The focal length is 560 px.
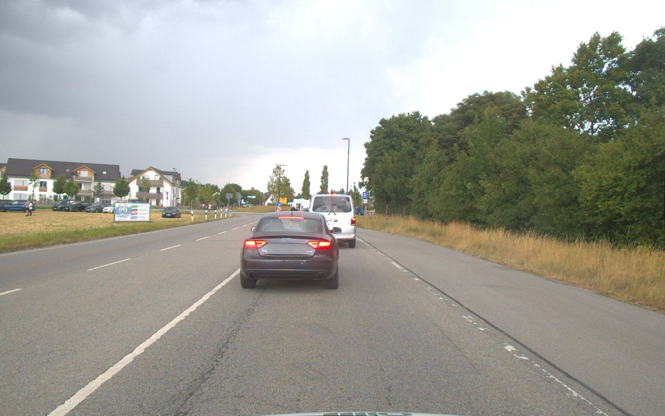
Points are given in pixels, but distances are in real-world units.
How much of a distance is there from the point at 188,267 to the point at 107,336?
7.49 meters

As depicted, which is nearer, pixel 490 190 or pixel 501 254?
pixel 501 254

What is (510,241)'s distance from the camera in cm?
2140

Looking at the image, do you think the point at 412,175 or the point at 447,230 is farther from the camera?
the point at 412,175

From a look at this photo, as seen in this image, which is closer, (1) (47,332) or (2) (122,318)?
(1) (47,332)

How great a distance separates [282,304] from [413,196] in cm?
4138

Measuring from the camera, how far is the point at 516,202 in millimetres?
30475

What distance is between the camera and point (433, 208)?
40.4 meters

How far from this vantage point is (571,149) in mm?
25086

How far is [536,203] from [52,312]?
2454 centimetres

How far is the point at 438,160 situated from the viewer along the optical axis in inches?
1902

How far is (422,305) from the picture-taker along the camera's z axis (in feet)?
29.2

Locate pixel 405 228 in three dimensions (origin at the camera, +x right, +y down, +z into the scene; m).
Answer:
(4.60, 1.56, 38.16)

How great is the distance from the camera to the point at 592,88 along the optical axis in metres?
36.3

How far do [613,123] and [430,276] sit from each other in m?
29.2

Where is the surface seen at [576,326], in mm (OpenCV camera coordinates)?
(3293, 1597, 7720)

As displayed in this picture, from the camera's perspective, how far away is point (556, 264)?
51.9 ft

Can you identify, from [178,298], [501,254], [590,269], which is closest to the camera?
[178,298]

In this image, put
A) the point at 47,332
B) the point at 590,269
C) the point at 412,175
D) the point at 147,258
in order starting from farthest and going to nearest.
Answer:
the point at 412,175 > the point at 147,258 > the point at 590,269 > the point at 47,332

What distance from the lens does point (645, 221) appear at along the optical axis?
20263 mm

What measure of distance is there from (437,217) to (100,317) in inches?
1283

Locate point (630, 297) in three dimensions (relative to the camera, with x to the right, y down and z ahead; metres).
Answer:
(5.92, 1.79, 11.31)

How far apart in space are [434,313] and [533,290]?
162 inches
